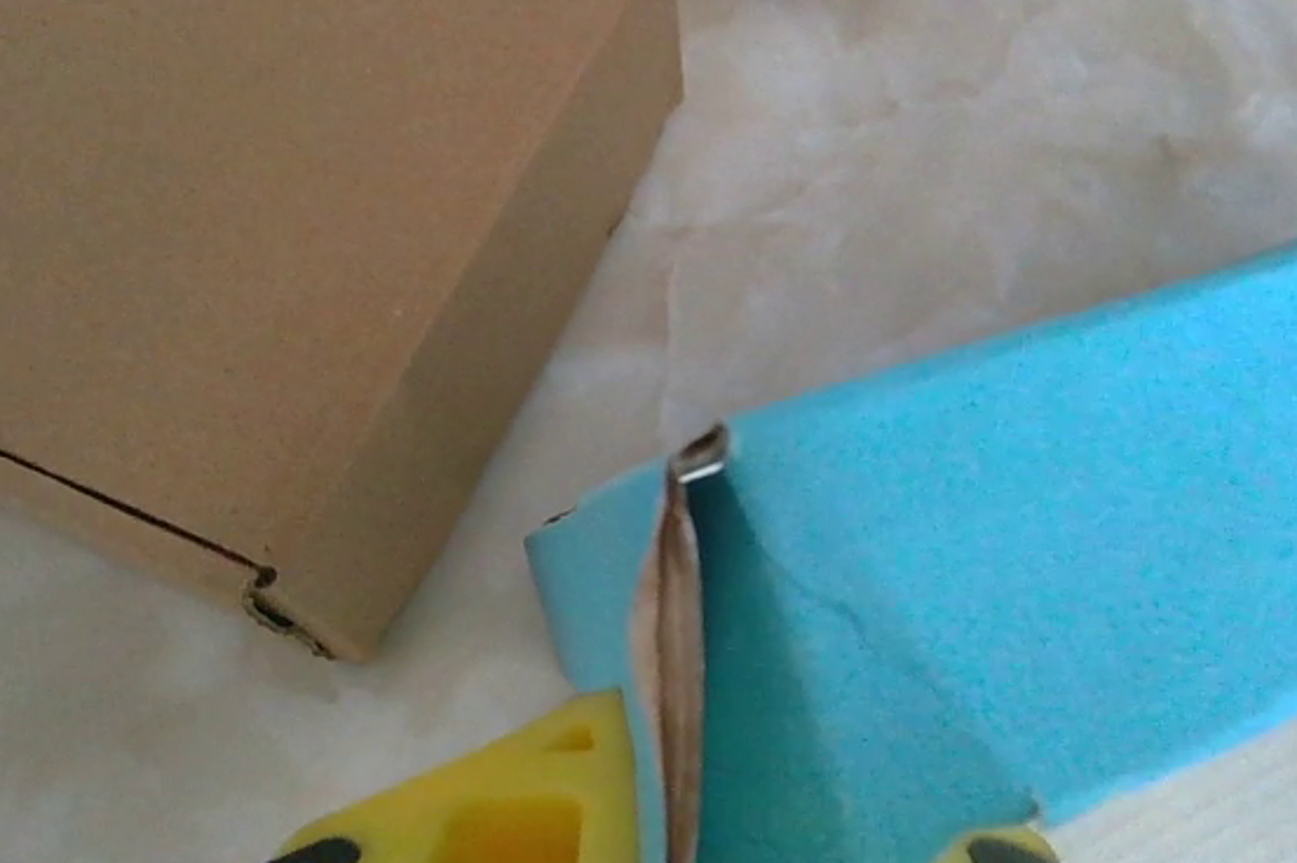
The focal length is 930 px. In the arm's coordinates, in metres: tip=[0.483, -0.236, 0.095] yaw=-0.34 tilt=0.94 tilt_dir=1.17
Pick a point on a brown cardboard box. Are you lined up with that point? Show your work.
Brown cardboard box: at (292, 120)
Spot straight below the gripper: (663, 745)
Error right in the image: about -0.060 m
Error up in the image: about 0.099 m
Image right, in the arm's axes = (cos(yaw), sin(yaw)) = (cos(-0.34), sin(-0.34)) = (0.943, -0.333)
Image up, in the arm's axes = (-sin(yaw), cos(yaw)) = (0.333, 0.943)
Move = error right * image right + error up * image up = -0.060 * (0.943, -0.333) + 0.099 * (0.333, 0.943) = (-0.024, 0.113) m
New position = tip + move = (0.483, -0.236) + (-0.024, 0.113) = (0.459, -0.123) m
Distance to move = sqrt((-0.024)^2 + 0.113^2) = 0.116 m
Lined up (within 0.02 m)? 0.116 >= 0.02, so no
